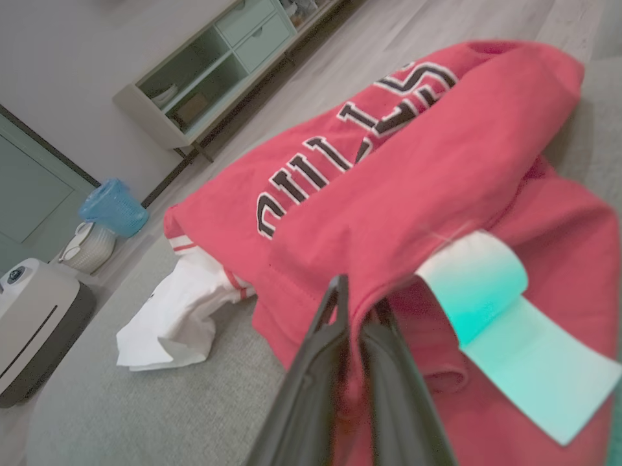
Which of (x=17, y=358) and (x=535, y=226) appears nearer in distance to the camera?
(x=535, y=226)

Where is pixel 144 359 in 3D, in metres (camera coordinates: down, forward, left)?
(0.086, 0.222, 0.112)

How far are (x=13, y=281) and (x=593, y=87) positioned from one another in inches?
70.12

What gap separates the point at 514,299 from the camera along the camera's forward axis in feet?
0.292

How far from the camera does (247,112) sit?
219.1cm

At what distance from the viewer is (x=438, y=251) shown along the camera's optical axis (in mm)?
91

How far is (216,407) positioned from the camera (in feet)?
0.548

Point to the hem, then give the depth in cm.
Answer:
[304, 294], 12.3 cm

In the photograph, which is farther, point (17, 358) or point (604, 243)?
point (17, 358)

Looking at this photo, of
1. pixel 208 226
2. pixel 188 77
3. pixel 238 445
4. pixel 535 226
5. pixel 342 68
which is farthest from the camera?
pixel 188 77

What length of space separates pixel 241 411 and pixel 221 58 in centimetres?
203.6

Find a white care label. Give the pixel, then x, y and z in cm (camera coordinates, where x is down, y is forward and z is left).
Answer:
[504, 323], at (2.7, 8.7, -5.8)

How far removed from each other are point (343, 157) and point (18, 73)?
6.846 feet

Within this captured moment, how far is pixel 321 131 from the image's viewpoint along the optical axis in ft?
0.723

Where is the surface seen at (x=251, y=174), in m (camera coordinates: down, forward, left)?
(-0.040, 0.228, 0.040)

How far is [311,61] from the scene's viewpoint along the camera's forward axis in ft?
6.890

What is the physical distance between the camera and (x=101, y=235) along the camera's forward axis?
5.907 ft

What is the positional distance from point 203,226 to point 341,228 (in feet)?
0.483

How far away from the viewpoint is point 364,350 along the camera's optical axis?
75mm
